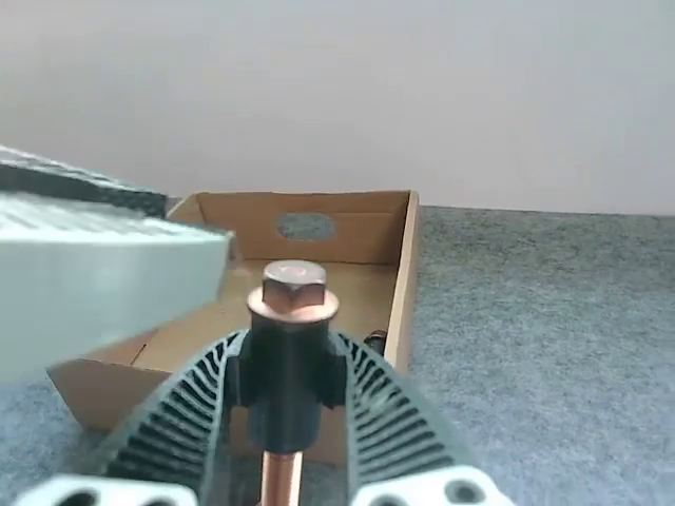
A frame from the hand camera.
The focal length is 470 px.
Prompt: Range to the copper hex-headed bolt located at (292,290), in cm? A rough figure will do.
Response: The copper hex-headed bolt located at (292,290) sits 11 cm from the camera.

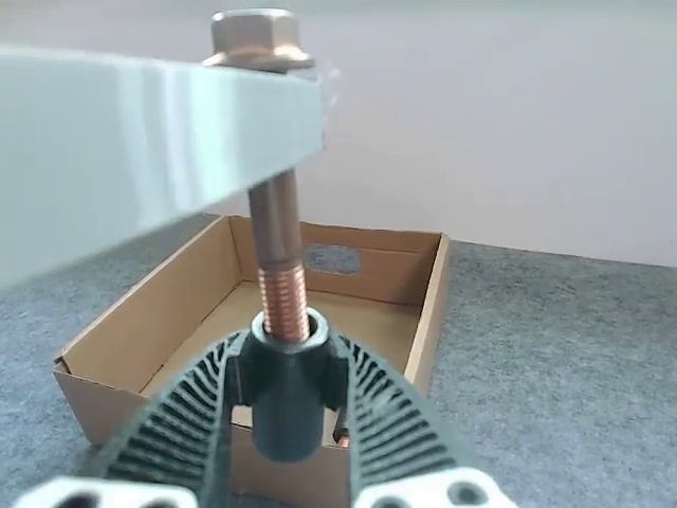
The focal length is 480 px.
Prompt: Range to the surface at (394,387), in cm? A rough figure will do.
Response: The surface at (394,387) sits 10 cm from the camera.

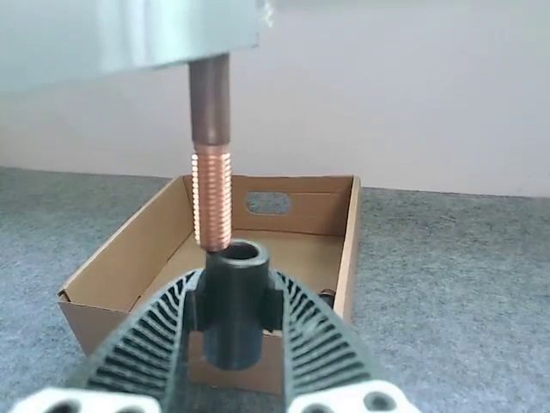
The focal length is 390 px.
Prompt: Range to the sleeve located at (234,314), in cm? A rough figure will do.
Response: The sleeve located at (234,314) sits 11 cm from the camera.

